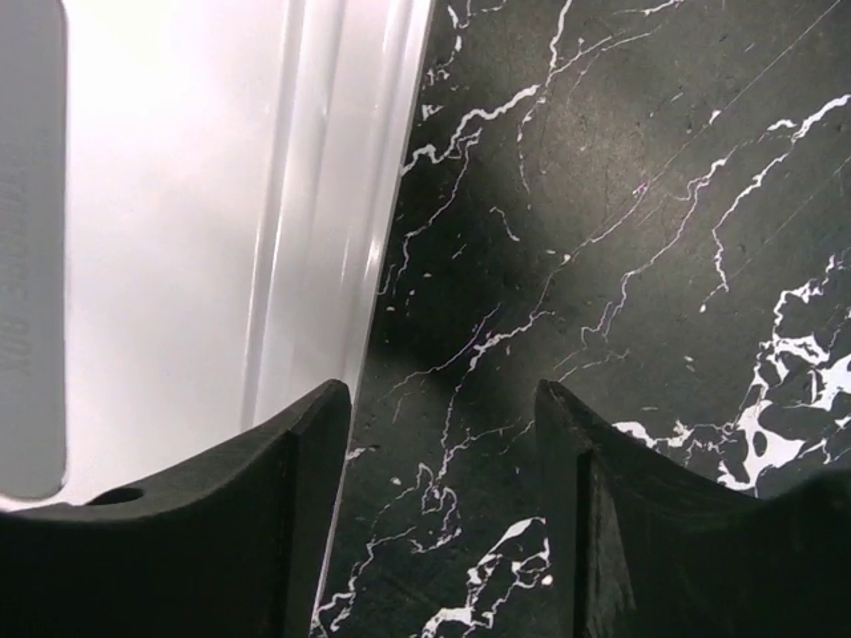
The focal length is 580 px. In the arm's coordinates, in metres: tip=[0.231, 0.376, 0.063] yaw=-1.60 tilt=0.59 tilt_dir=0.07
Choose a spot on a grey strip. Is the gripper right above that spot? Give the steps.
Grey strip: at (4, 36)
Going straight down, the gripper lands at: (452, 339)
Offset right in the picture ≈ -0.120 m
Offset up in the picture ≈ 0.091 m
Picture right, in the arm's axes = (cos(yaw), sin(yaw)) = (cos(-1.60), sin(-1.60)) = (-0.029, -1.000)
Picture up, in the arm's axes = (-sin(yaw), cos(yaw)) = (1.000, -0.029)
Move = offset right × picture right + offset up × picture up = -0.120 × (-0.029, -1.000) + 0.091 × (1.000, -0.029) = (0.094, 0.117) m
New position = tip + move = (0.231, 0.376) + (0.094, 0.117) = (0.325, 0.493) m
Length of the move = √(0.094² + 0.117²) = 0.150 m
Lined up (within 0.02 m)? 0.150 ≥ 0.02, so no
